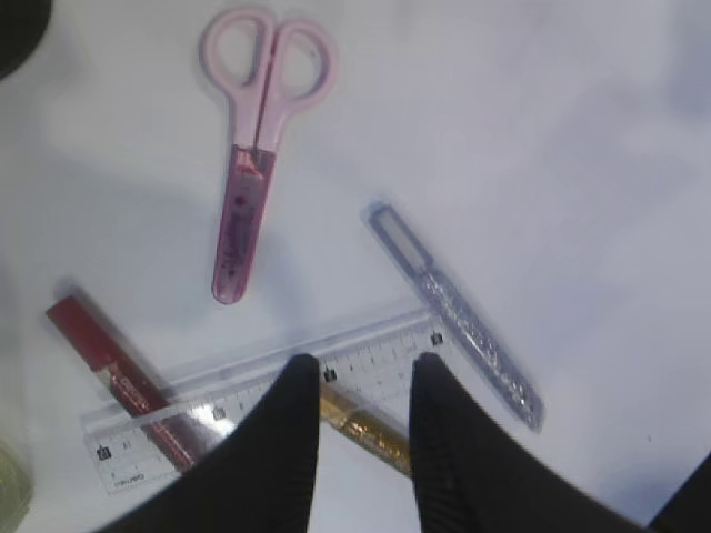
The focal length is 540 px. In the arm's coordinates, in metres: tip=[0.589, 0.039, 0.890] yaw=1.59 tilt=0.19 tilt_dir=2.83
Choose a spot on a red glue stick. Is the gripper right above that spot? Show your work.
Red glue stick: at (123, 379)
Spot straight below the gripper: (345, 267)
Offset right in the image ~ -0.094 m
Offset up in the image ~ -0.044 m
Image right, in the arm's axes = (cos(yaw), sin(yaw)) = (cos(1.59), sin(1.59)) = (-0.019, 1.000)
Image up, in the arm's axes = (-sin(yaw), cos(yaw)) = (-1.000, -0.019)
Move = offset right * image right + offset up * image up = -0.094 * (-0.019, 1.000) + (-0.044) * (-1.000, -0.019) = (0.046, -0.093) m
New position = tip + move = (0.589, 0.039) + (0.046, -0.093) = (0.635, -0.054) m
Length of the move = sqrt(0.046**2 + (-0.093)**2) = 0.104 m
Lined up (within 0.02 m)? 0.104 >= 0.02, so no
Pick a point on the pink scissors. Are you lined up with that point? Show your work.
Pink scissors: at (253, 146)
Spot straight below the gripper: (345, 267)
Offset right in the image ~ -0.038 m
Offset up in the image ~ 0.054 m
Image right, in the arm's axes = (cos(yaw), sin(yaw)) = (cos(1.59), sin(1.59)) = (-0.019, 1.000)
Image up, in the arm's axes = (-sin(yaw), cos(yaw)) = (-1.000, -0.019)
Move = offset right * image right + offset up * image up = -0.038 * (-0.019, 1.000) + 0.054 * (-1.000, -0.019) = (-0.053, -0.039) m
New position = tip + move = (0.589, 0.039) + (-0.053, -0.039) = (0.536, 0.000) m
Length of the move = sqrt((-0.053)**2 + (-0.039)**2) = 0.066 m
Lined up (within 0.02 m)? 0.066 >= 0.02, so no
